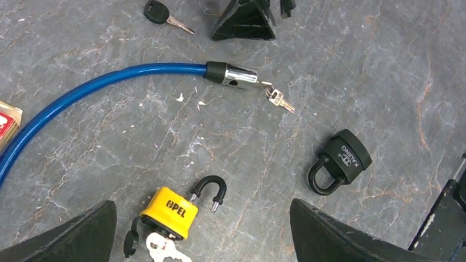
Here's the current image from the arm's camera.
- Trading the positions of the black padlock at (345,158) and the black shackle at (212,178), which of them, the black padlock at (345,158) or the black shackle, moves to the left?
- the black padlock
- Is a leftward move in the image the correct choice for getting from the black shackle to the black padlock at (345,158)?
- no
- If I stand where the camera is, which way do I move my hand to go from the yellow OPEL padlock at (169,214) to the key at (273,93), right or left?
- right
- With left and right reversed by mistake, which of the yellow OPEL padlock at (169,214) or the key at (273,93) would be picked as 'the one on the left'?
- the key
